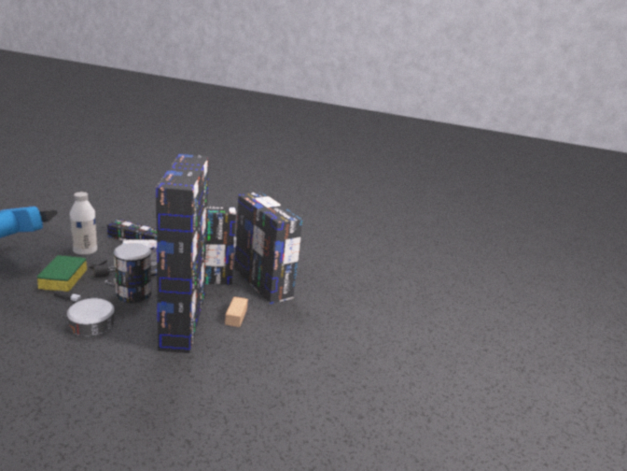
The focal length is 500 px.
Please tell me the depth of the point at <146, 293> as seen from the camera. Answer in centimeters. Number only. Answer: 103.2
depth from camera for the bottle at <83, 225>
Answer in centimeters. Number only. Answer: 116.1
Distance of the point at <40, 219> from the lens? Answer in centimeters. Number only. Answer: 106.2
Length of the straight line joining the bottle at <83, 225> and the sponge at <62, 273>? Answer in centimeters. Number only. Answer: 16.1
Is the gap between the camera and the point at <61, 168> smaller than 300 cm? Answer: yes
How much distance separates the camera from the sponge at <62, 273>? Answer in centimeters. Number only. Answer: 103.9
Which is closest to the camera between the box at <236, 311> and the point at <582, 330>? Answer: box at <236, 311>
